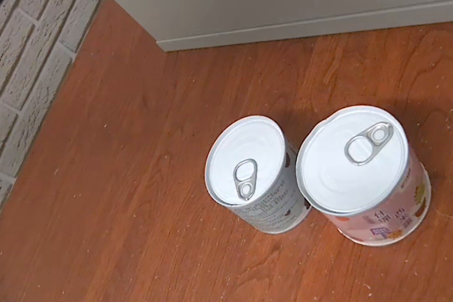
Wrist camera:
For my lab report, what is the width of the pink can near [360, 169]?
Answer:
6.6 centimetres.
